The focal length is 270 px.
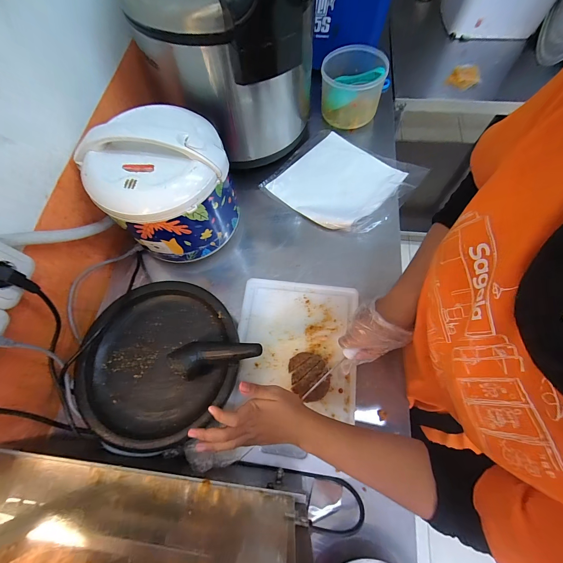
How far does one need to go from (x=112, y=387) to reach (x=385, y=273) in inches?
23.09

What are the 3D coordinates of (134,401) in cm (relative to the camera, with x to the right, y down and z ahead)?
(-26.7, 21.8, 49.5)

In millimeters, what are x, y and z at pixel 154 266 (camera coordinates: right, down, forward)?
(-305, -36, 659)

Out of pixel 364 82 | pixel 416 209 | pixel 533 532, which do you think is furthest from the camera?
pixel 416 209

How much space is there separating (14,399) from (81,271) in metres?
0.236

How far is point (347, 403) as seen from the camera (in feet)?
1.668

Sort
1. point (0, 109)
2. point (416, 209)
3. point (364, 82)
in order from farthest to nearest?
point (416, 209) > point (364, 82) > point (0, 109)

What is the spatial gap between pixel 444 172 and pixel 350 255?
1259 millimetres

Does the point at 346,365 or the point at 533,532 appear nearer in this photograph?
the point at 533,532

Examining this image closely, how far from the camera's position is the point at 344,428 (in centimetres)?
39.3

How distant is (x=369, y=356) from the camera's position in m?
0.447

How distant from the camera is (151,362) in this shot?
52.3 cm

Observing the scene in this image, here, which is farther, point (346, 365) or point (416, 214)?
point (416, 214)

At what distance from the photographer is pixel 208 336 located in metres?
0.537

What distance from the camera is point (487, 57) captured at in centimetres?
83.4

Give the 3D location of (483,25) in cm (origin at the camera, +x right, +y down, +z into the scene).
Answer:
(57.9, -73.4, 78.5)

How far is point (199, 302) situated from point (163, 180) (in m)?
0.236

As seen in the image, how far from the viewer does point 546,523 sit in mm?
217

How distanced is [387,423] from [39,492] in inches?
20.39

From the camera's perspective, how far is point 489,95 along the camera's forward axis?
2.955 feet

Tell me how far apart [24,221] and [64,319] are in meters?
0.187

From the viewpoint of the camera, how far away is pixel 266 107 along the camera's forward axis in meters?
0.609

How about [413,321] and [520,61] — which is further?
[520,61]
